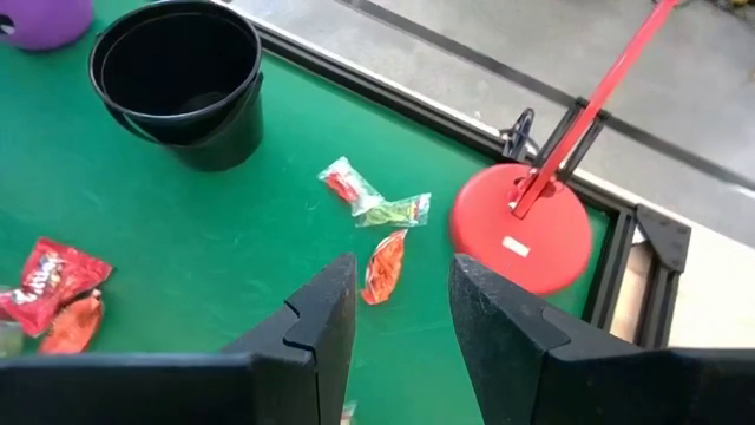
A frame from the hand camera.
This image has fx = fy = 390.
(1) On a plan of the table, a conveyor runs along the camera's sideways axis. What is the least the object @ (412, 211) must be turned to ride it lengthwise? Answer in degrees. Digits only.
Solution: 3
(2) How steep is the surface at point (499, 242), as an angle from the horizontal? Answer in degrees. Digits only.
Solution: 5
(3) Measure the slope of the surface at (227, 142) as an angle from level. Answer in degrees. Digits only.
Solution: 77
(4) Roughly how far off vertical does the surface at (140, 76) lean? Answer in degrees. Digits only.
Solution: 8
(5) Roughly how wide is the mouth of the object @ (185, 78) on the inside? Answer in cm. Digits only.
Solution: 14
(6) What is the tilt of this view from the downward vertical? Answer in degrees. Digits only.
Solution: 25
